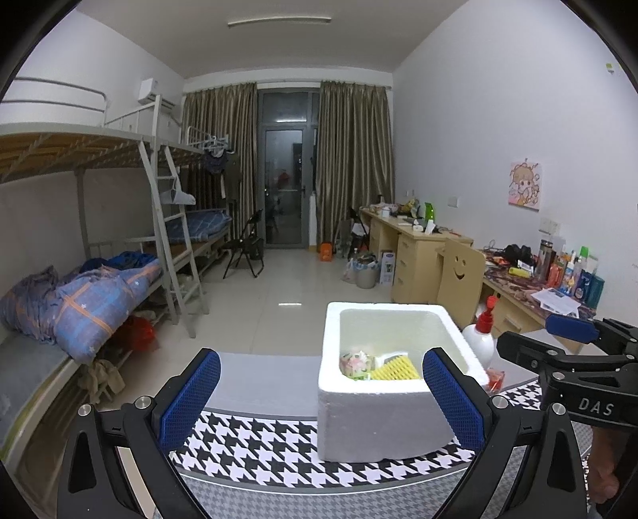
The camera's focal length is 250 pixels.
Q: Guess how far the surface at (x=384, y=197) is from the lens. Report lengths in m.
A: 3.482
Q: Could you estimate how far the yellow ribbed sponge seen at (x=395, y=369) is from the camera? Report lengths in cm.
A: 31.8
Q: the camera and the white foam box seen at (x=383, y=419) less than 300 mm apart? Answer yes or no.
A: Yes
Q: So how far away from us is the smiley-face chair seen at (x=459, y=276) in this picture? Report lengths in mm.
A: 1112
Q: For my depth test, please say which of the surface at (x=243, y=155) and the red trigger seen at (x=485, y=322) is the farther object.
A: surface at (x=243, y=155)
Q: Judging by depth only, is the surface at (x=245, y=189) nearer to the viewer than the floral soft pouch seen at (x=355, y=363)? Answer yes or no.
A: No
